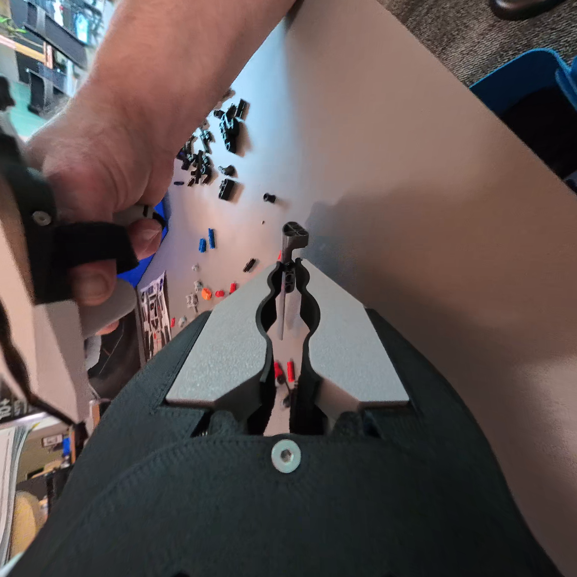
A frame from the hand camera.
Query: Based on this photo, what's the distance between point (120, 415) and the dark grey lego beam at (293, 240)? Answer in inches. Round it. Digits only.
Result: 4
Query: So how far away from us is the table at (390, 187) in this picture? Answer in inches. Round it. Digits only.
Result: 5
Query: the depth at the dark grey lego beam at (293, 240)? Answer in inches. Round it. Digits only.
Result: 6
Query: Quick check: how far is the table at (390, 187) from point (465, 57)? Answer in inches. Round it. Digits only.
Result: 39
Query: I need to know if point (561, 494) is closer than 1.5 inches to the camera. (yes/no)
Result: no
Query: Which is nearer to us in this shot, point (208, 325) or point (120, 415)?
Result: point (120, 415)
